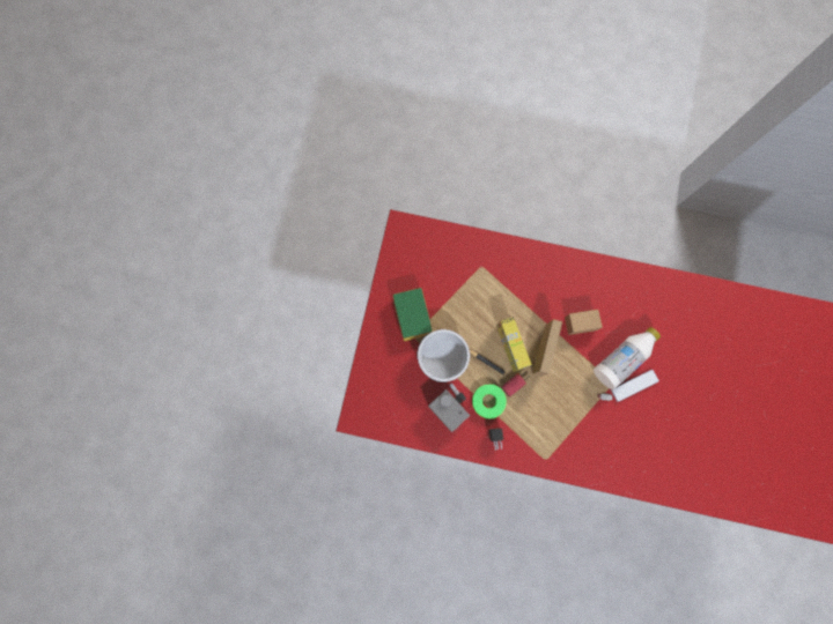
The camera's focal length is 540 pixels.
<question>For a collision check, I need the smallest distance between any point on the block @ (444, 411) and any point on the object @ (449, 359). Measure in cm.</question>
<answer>1.8 cm.</answer>
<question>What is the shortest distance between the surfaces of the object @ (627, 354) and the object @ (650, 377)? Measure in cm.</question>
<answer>1.0 cm.</answer>
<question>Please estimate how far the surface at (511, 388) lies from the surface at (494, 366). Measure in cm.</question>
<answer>6.0 cm.</answer>
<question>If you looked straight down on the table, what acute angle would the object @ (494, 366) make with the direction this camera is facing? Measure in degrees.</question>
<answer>58 deg.</answer>
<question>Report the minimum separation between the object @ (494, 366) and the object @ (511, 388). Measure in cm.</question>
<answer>1.6 cm.</answer>
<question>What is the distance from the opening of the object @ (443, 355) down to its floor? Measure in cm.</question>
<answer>5.5 cm.</answer>
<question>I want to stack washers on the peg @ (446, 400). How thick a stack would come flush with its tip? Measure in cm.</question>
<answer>1.1 cm.</answer>
